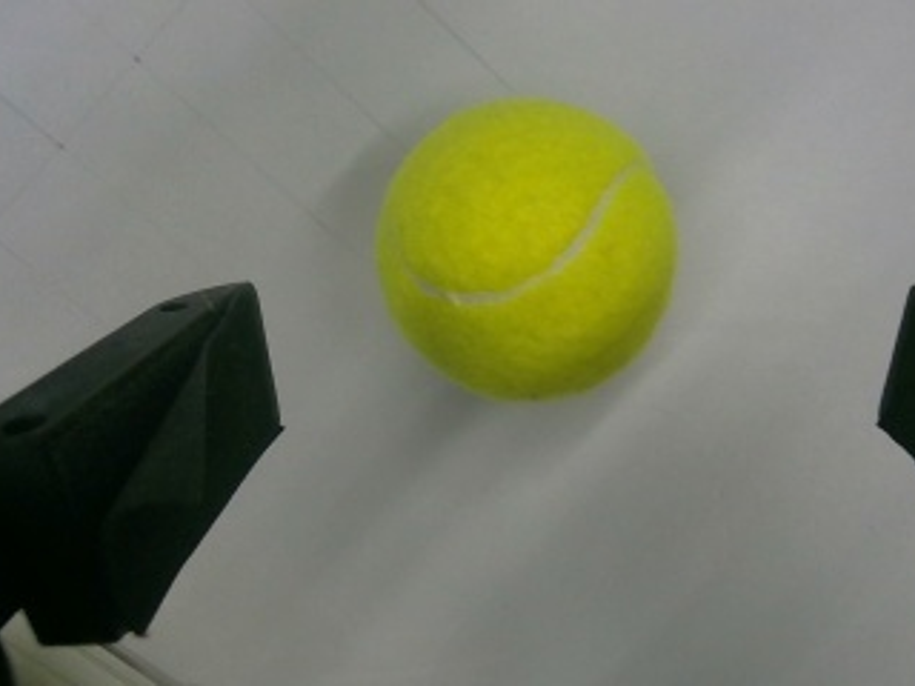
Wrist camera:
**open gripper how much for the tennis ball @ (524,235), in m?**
0.060

